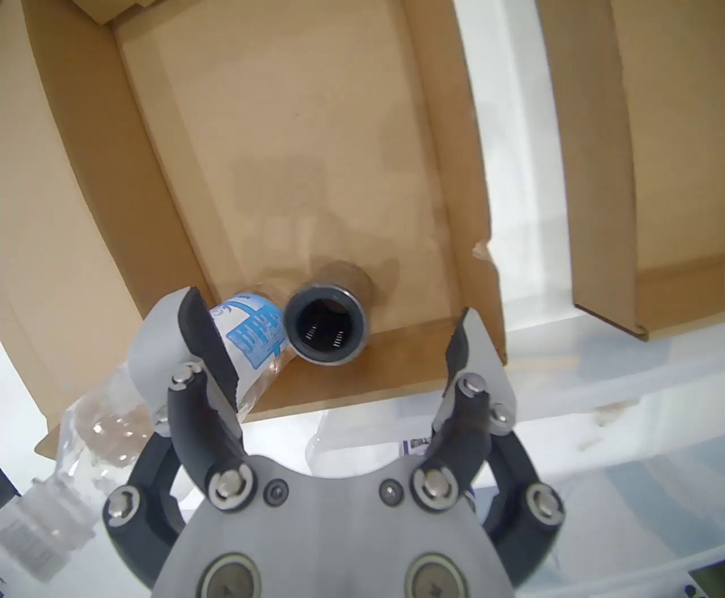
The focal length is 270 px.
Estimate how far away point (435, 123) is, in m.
0.164
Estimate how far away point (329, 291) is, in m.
0.150
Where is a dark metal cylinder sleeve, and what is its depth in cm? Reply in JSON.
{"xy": [325, 314], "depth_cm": 17.6}
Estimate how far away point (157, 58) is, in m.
0.180
